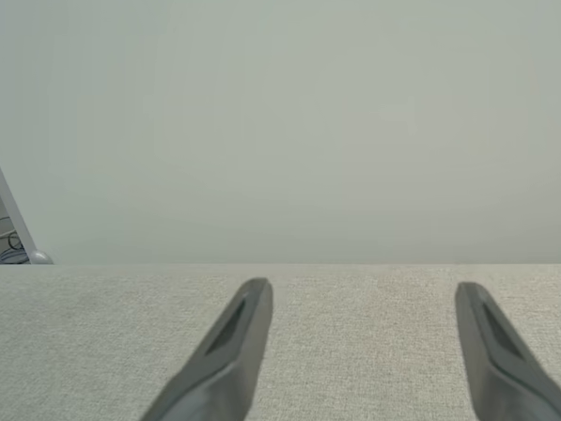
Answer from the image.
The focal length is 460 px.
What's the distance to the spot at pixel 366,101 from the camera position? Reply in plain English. Seen from the camera, the spot at pixel 366,101 lies at a depth of 0.614 meters.
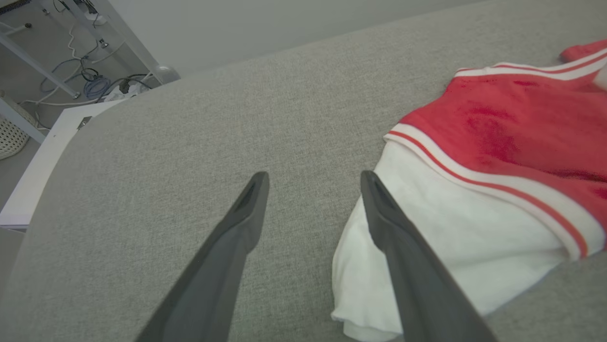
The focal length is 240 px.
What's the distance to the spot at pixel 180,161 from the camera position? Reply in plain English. Seen from the camera, the spot at pixel 180,161 lies at a depth of 0.204 meters.
